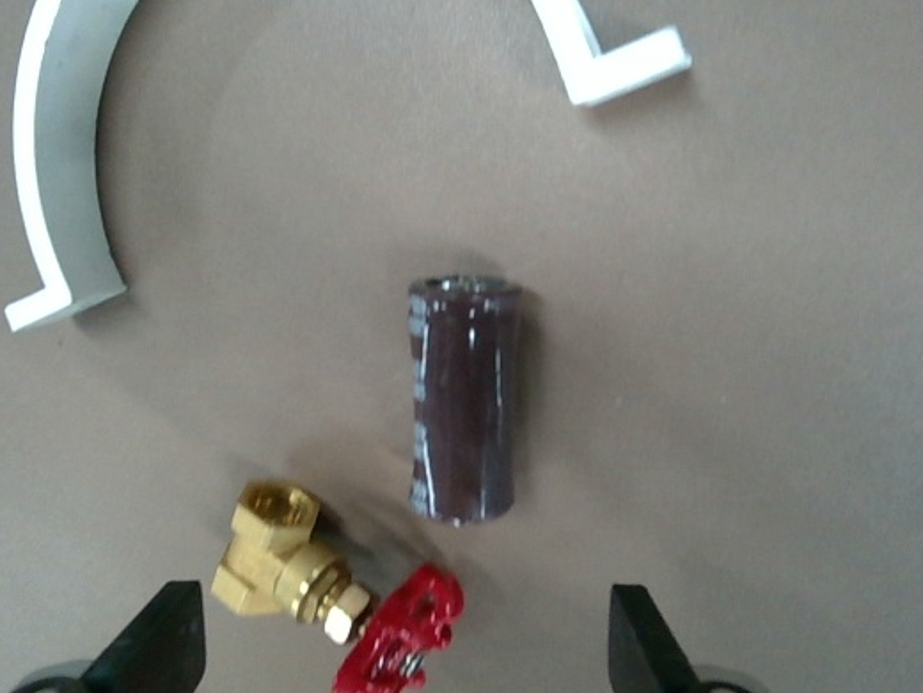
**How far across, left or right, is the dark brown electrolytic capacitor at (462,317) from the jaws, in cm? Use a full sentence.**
The off-center distance of the dark brown electrolytic capacitor at (462,317) from the gripper centerline is 1.3 cm right.

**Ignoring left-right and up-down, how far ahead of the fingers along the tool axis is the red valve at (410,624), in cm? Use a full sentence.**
In the gripper's forward direction, the gap from the tips to the red valve at (410,624) measures 1.5 cm.

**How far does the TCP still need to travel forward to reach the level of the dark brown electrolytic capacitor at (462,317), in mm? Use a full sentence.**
Projected onto the approach axis, the distance from the fingertips to the dark brown electrolytic capacitor at (462,317) comes to 10 mm.

